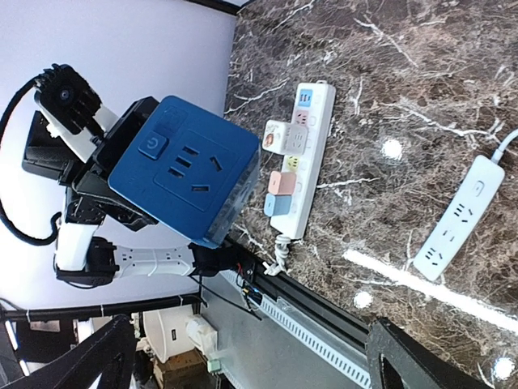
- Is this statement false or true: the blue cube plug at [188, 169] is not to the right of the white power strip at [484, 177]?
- True.
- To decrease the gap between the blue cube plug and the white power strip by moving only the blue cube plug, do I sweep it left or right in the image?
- Right.
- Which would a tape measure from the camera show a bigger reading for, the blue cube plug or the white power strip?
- The white power strip.
